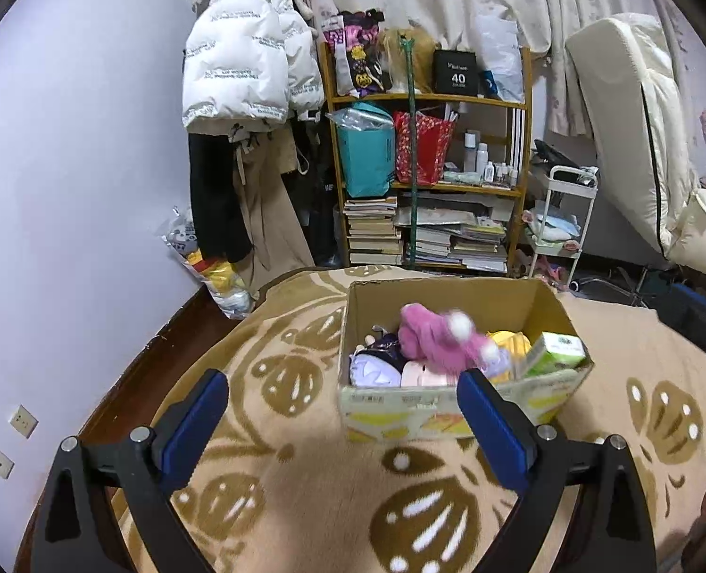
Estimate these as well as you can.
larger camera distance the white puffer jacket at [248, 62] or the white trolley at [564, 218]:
The white trolley.
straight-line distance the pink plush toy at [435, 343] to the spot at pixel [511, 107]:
904 millimetres.
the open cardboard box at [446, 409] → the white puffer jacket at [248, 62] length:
790 millimetres.
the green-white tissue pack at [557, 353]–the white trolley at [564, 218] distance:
930 millimetres.
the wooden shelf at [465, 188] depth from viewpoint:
933 millimetres.
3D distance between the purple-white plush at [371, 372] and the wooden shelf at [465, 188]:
867 millimetres.
